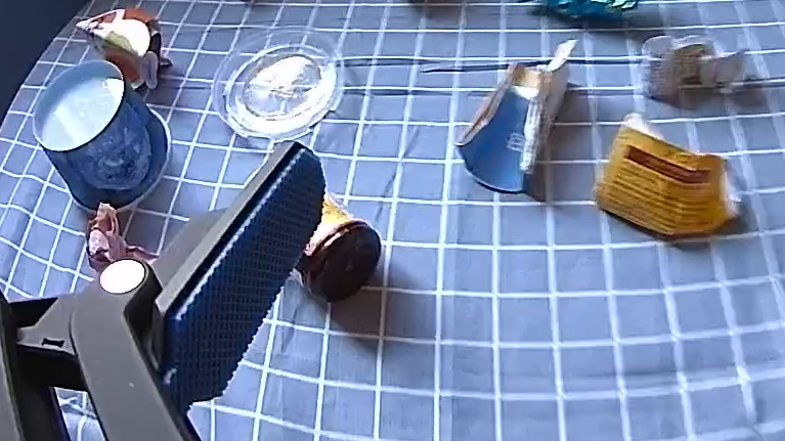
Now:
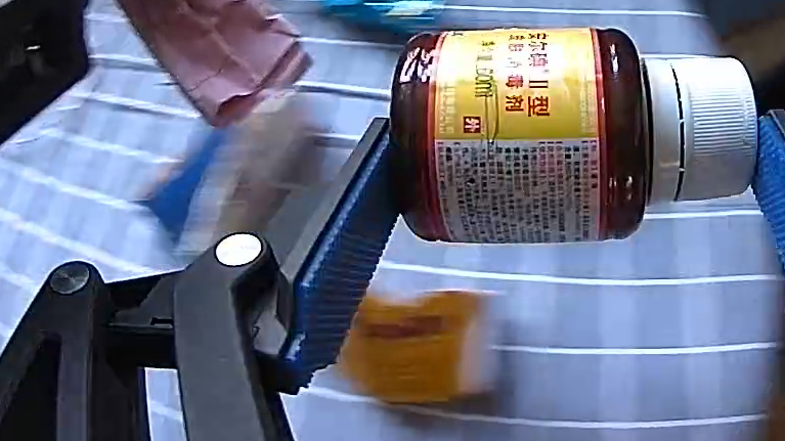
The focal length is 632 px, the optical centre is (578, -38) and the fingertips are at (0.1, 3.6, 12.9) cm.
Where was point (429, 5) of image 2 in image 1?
out of view
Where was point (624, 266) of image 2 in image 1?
out of view
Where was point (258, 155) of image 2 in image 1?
[545, 100]
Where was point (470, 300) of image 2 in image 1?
[719, 160]
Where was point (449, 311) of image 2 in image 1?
[710, 167]
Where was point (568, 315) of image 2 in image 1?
[769, 170]
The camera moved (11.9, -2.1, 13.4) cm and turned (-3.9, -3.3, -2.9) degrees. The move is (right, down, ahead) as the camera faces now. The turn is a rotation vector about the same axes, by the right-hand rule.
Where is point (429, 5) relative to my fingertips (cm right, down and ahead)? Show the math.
In image 1: out of view, so can't triangulate
Depth ≈ 26.5 cm
Right of the camera ≈ -6.4 cm
Down from the camera ≈ 1.9 cm
From the fingertips = (right, down, depth) - fingertips = (-6.4, 1.9, 26.5) - (0.1, 3.6, 12.9) = (-6.5, -1.7, 13.6) cm
Between the fingers? no
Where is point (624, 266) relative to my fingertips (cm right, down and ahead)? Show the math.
In image 1: out of view, so can't triangulate
Depth ≈ 20.1 cm
Right of the camera ≈ 1.6 cm
Down from the camera ≈ 10.6 cm
From the fingertips = (right, down, depth) - fingertips = (1.6, 10.6, 20.1) - (0.1, 3.6, 12.9) = (1.5, 7.0, 7.2) cm
Between the fingers? no
